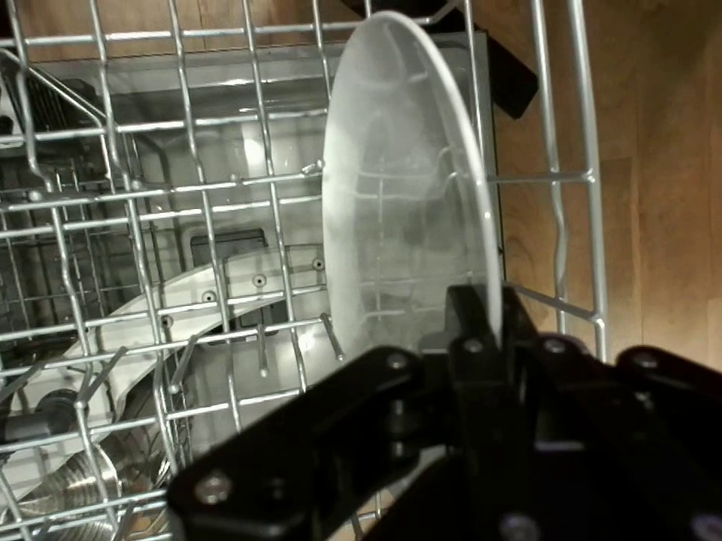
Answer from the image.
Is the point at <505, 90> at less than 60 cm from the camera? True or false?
False
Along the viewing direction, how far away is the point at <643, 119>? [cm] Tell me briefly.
The estimated depth of the point at <643, 119> from the camera is 99.6 cm.
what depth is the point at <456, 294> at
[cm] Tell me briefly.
In this image, the depth of the point at <456, 294> is roughly 16.3 cm.
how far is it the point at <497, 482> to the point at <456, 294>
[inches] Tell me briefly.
Measured point to point, the point at <497, 482> and the point at <456, 294> are 3.6 in apart.
